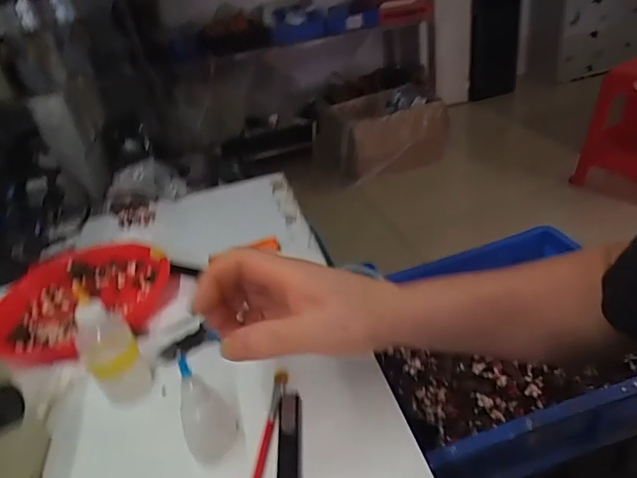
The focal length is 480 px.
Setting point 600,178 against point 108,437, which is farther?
point 600,178

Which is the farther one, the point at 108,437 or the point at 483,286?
the point at 108,437

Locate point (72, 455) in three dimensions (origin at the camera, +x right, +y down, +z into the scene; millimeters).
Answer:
(-191, 169, 375)

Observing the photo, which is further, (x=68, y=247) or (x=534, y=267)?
(x=68, y=247)

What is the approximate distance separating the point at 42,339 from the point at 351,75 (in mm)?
2278

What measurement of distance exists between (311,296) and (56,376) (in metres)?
0.26

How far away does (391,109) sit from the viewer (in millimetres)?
2319

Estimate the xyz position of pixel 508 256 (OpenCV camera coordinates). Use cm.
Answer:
(38.3, 3.4, 96.7)

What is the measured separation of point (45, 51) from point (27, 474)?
57.8cm

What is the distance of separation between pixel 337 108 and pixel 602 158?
107.0 cm

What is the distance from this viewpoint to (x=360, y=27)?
6.633 feet

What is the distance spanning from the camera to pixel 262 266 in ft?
0.99

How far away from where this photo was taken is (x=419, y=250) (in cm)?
214.1

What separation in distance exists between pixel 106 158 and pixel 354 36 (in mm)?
1594

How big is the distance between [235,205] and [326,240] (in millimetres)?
1377

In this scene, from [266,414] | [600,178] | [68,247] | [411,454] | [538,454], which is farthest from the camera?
[600,178]

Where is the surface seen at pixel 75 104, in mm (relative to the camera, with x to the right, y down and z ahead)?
(-348, -193, 689)

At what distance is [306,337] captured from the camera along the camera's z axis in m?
0.29

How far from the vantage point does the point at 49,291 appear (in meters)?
0.53

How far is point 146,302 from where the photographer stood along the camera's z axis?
1.647 ft

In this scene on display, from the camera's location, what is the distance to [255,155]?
2369 millimetres

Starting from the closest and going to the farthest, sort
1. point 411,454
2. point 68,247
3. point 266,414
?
point 411,454 < point 266,414 < point 68,247

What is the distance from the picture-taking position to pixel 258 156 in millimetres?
2361
